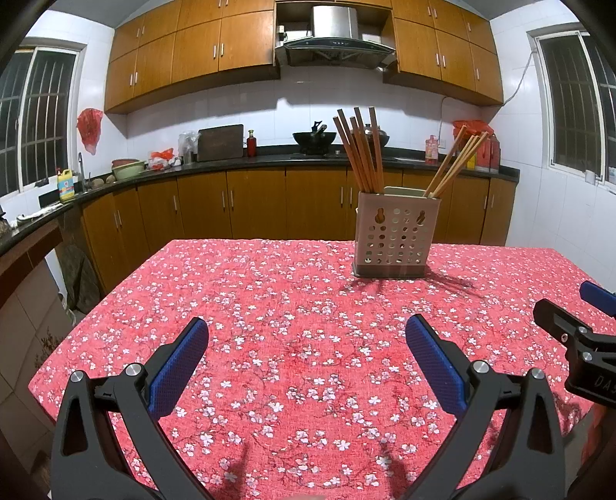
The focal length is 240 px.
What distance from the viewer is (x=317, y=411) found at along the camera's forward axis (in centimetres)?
17.8

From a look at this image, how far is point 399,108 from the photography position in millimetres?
1728

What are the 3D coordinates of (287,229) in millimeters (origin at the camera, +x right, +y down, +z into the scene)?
(-132, -133, 1573)

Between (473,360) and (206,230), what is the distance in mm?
1650

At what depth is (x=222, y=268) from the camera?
0.424 meters

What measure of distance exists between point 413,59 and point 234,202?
1.741 meters

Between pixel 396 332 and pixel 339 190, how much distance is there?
129.2cm

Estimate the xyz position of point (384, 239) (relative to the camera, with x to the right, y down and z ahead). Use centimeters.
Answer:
(12.3, -1.6, 36.7)

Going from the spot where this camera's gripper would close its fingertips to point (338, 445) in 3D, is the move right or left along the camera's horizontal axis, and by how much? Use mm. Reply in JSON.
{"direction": "right", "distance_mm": 26}

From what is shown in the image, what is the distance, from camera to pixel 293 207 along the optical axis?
151.0cm

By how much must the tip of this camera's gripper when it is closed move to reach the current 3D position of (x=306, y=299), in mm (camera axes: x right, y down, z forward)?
(-1, 38, 212)

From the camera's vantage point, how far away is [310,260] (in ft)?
1.491

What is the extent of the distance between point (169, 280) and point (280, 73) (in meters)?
1.998

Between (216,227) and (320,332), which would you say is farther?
(216,227)

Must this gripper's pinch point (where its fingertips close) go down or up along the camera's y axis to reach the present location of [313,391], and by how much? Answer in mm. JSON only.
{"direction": "down", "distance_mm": 102}

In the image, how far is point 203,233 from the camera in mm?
1570

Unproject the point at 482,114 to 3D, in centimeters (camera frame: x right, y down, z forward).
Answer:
(181.3, -139.8, 164.1)

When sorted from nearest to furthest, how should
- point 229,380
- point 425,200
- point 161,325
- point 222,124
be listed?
point 229,380
point 161,325
point 425,200
point 222,124

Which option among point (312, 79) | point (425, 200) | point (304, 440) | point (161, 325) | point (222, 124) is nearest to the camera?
point (304, 440)

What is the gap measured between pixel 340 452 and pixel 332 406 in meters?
0.049

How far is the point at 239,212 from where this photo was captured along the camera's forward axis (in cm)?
151.8

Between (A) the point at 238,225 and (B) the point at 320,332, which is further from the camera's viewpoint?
(A) the point at 238,225

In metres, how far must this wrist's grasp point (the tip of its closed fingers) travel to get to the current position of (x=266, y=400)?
0.127

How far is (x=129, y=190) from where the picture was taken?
4.390ft

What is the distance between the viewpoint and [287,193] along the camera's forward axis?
1.473 m

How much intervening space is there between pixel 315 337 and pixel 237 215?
1381 millimetres

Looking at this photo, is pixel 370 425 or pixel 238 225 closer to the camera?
pixel 370 425
